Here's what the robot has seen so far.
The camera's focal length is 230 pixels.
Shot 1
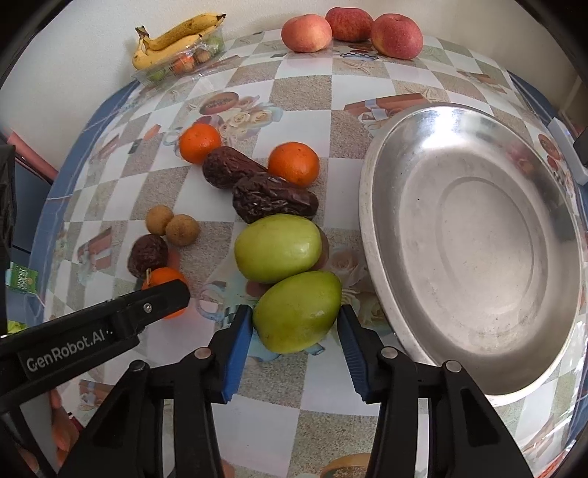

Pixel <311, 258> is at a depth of 0.12 metres.
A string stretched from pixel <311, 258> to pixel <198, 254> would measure 0.09 metres.
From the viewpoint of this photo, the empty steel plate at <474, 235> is 0.13 metres away.
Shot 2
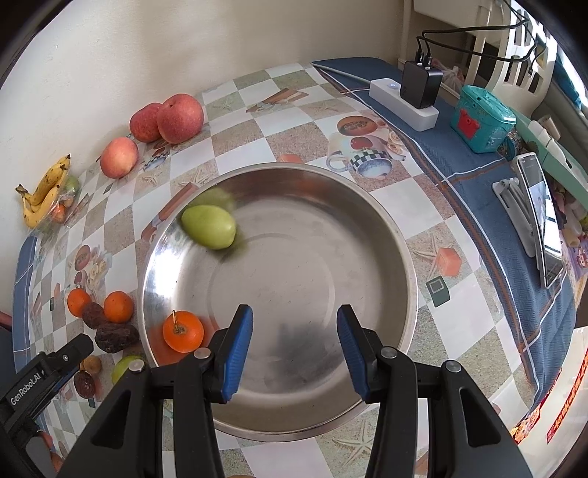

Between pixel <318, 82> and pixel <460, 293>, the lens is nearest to pixel <460, 293>.
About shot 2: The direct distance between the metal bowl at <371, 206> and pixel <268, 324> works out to 0.13 metres.
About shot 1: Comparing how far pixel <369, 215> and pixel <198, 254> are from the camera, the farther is pixel <198, 254>.
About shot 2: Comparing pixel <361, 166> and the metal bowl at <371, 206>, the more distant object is pixel <361, 166>.
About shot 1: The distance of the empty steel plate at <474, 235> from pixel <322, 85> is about 0.20 metres.
